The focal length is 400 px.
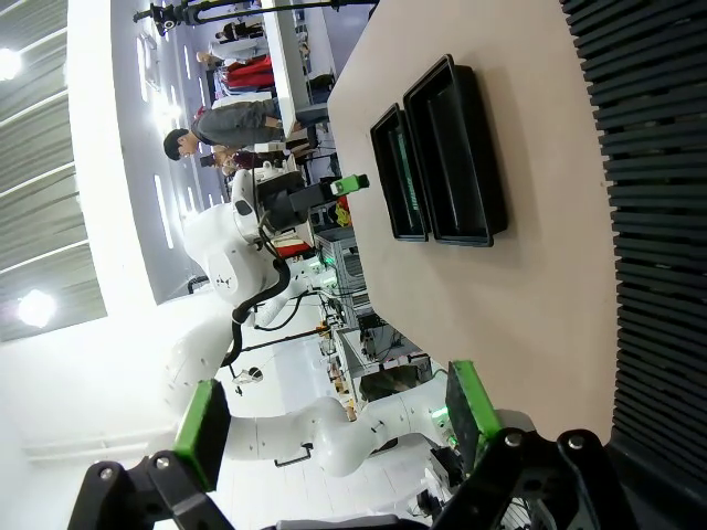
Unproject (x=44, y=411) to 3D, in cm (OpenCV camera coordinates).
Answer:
(-365.5, 159.9, 351.0)

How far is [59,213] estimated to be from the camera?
3.713 m

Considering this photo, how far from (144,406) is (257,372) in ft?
6.849

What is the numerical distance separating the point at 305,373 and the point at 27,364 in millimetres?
3623

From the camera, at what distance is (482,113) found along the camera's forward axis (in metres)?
0.351

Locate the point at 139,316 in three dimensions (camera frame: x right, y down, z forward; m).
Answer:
(-2.347, 0.444, 3.923)

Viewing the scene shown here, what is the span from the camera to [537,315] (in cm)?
35.9

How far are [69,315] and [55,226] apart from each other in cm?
104.6

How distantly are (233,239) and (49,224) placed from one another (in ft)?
15.117

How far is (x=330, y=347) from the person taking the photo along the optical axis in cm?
279.4

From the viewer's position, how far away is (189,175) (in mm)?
6303

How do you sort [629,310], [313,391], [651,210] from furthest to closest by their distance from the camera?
[313,391]
[629,310]
[651,210]

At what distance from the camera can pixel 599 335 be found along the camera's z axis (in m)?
0.275

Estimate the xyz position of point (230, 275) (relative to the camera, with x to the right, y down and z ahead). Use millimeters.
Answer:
(-202, 0, 629)

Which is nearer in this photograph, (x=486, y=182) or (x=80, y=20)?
(x=486, y=182)

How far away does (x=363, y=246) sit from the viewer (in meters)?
1.015

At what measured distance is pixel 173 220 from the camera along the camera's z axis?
5305 millimetres

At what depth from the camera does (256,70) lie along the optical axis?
526.2 centimetres

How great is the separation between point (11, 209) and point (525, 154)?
214.34 inches

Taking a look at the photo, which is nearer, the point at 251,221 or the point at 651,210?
the point at 651,210

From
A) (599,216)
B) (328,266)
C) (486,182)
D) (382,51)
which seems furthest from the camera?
(328,266)

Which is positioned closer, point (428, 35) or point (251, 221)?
point (428, 35)

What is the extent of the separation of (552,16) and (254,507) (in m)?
3.853
